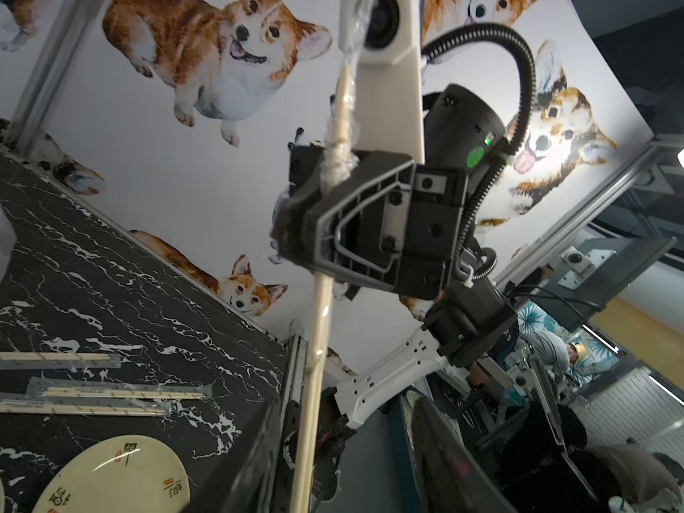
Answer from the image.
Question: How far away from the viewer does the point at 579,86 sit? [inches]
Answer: 23.5 in

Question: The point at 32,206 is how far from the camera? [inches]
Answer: 20.4 in

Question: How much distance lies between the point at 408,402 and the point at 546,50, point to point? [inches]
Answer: 33.7 in

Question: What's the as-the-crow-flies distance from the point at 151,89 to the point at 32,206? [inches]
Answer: 11.6 in

